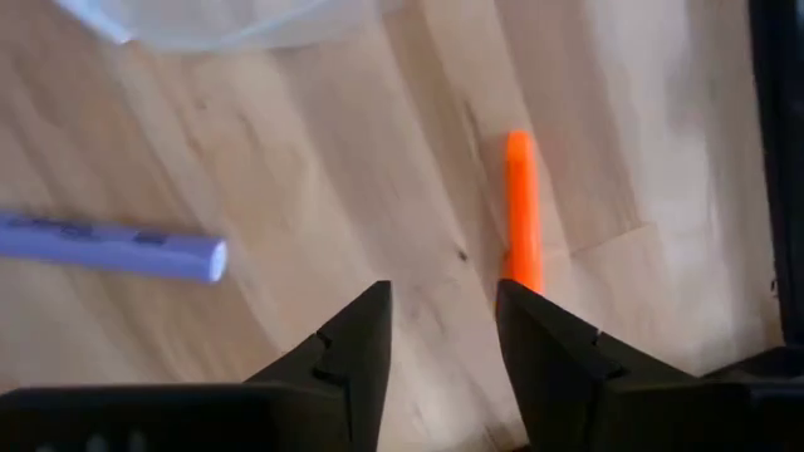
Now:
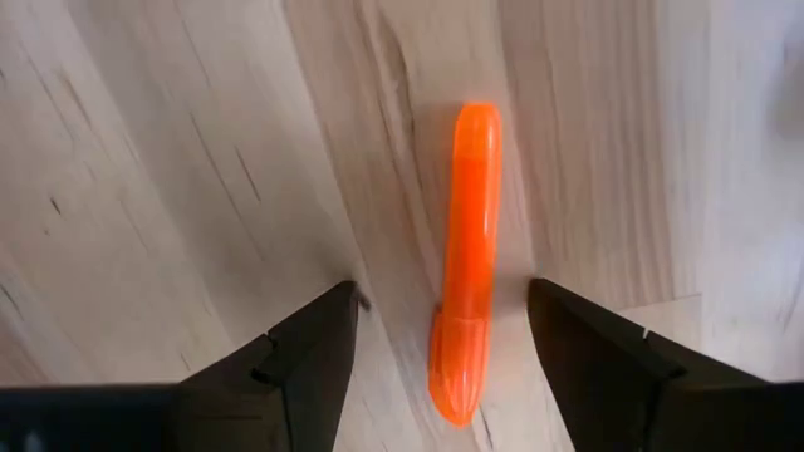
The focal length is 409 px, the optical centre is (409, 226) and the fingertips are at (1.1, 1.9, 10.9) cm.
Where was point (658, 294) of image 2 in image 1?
[631, 224]
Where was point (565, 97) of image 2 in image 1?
[561, 122]
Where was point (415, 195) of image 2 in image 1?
[486, 186]
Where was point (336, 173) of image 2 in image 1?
[442, 179]
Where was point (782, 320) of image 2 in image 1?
[704, 231]
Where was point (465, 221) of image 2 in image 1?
[518, 196]
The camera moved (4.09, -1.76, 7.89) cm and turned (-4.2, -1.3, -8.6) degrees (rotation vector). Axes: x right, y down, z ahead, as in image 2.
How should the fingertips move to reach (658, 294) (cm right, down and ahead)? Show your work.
In image 1: (631, 224)
Lens distortion: small
Corrected for the turn = (631, 224) rotated by (4.2, 1.3, 8.6) degrees = (643, 228)
Disparity in y = 228 − 294 = -66 px
Pixels from centre = 228 − 226 = 2 px
Depth = (focal length × move down − pixels from centre × move ahead) / disparity = (409 × (-1.76) − 2 × 7.89) / (-66) = (-719.84 − 15.78) / (-66) = -735.62 / (-66) = 11.1 cm
Right of the camera = (x − centre x) × depth / focal length = (658 − 409) × 11.1 / 409 = 6.8 cm
Down from the camera = (y − centre y) × depth / focal length = (294 − 226) × 11.1 / 409 = 1.8 cm
From the fingertips = (right, down, depth) − fingertips = (6.8, 1.8, 11.1) − (1.1, 1.9, 10.9) = (5.7, -0.1, 0.2) cm
Between the fingers? no
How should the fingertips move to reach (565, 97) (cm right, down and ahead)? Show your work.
In image 1: (561, 122)
Lens distortion: small
Corrected for the turn = (561, 122) rotated by (4.2, 1.3, 8.6) degrees = (591, 114)
Disparity in x = 591 − 565 = 26 px
Pixels from centre = 591 − 409 = 182 px
Depth = (focal length × move right − pixels from centre × move ahead) / disparity = (409 × 4.09 − 182 × 7.89) / 26 = (1672.81 − 1435.98) / 26 = 236.83 / 26 = 9.1 cm
Right of the camera = (x − centre x) × depth / focal length = (565 − 409) × 9.1 / 409 = 3.5 cm
Down from the camera = (y − centre y) × depth / focal length = (97 − 226) × 9.1 / 409 = -2.9 cm
From the fingertips = (right, down, depth) − fingertips = (3.5, -2.9, 9.1) − (1.1, 1.9, 10.9) = (2.4, -4.8, -1.8) cm
Between the fingers? no
